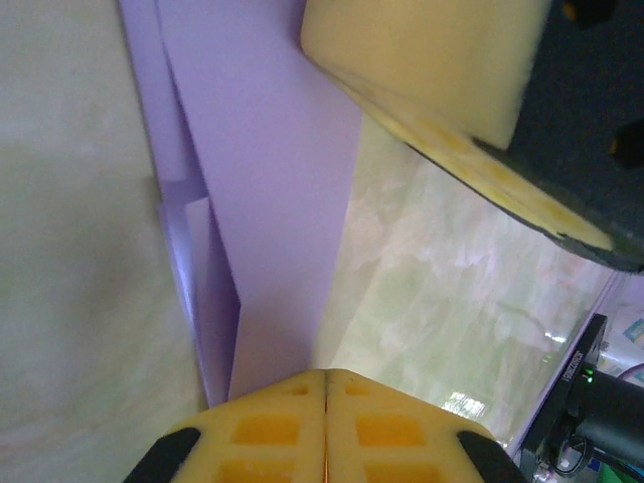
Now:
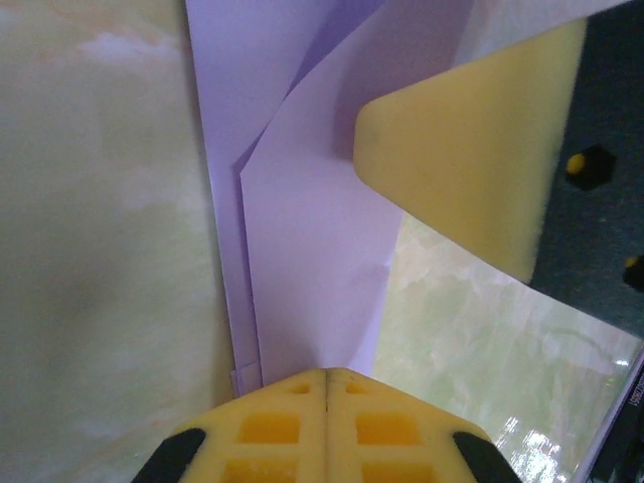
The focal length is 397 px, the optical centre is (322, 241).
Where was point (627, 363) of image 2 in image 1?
[565, 341]
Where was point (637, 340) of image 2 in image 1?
[577, 320]
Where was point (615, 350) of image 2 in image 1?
[557, 330]
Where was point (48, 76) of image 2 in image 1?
out of view
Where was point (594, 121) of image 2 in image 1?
moved
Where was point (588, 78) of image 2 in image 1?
moved
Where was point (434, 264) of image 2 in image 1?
[393, 243]
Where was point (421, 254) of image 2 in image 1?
[379, 231]
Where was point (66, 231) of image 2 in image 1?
out of view
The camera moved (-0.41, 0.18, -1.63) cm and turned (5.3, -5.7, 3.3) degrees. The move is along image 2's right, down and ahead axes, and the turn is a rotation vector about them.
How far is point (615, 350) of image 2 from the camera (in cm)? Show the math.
Same point in image 1: (557, 330)
Lens distortion: small
Without the rotation = (557, 330) rotated by (-5.3, 5.7, -3.3) degrees = (627, 361)
Parallax in x = 627 - 615 = 12 px
Pixels from centre = 627 - 322 = 305 px
Depth = (focal length · move right - pixels from centre · move ahead) / parallax = (397 · (-0.41) - 305 · (-1.63)) / 12 = (-162.77 - (-497.15)) / 12 = 334.38 / 12 = 27.9 cm
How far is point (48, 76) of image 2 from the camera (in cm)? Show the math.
Same point in image 1: out of view, so can't triangulate
Depth ≈ 5.5 cm
